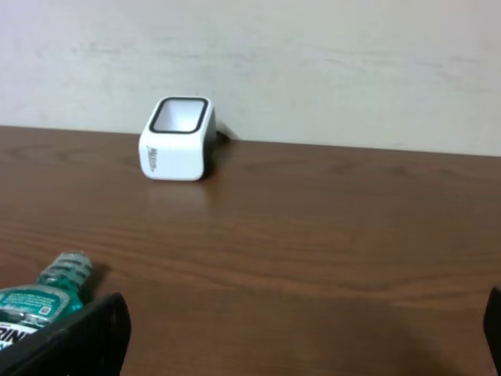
Operator: can u tell if the Listerine bottle near (22, 308) is left or right of gripper
Robot: left
Operator: If the hand keeps moving straight where it points, how far until the fingertips are level with the Listerine bottle near (22, 308)? Roughly is fine. Say it as you would aloud.
Robot: eleven centimetres
